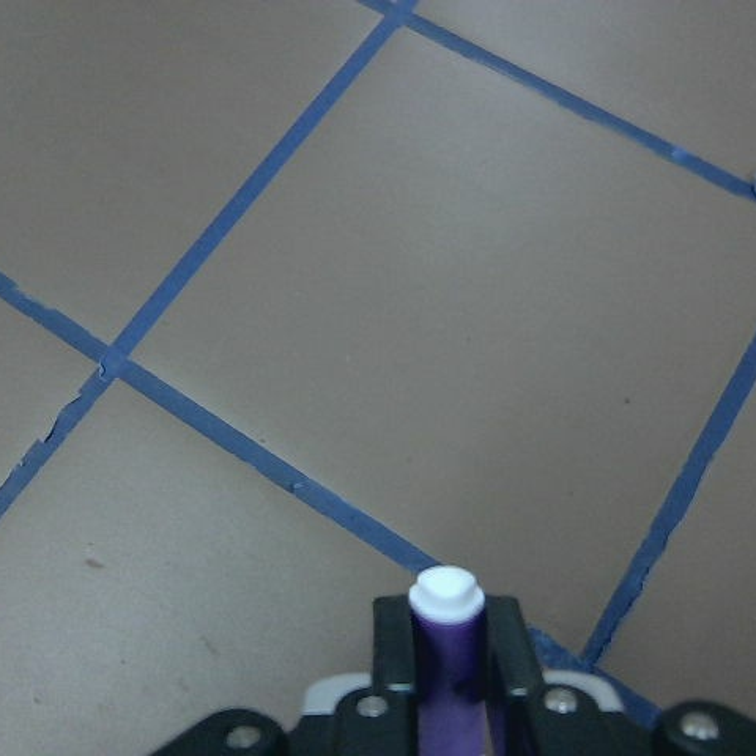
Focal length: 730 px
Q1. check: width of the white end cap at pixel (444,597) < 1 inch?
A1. yes

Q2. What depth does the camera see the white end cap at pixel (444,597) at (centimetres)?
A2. about 14.3 centimetres

